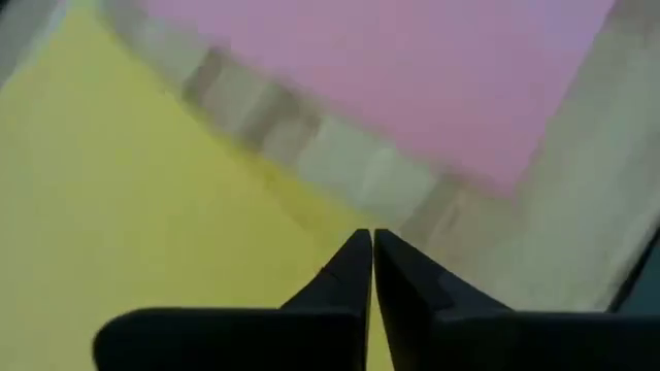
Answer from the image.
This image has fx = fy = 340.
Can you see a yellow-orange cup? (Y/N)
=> N.
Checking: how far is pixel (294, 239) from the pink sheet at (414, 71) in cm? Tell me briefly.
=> From pixel (294, 239) to the pink sheet at (414, 71) it is 12.1 centimetres.
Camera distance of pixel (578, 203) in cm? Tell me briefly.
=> Pixel (578, 203) is at a depth of 18.5 centimetres.
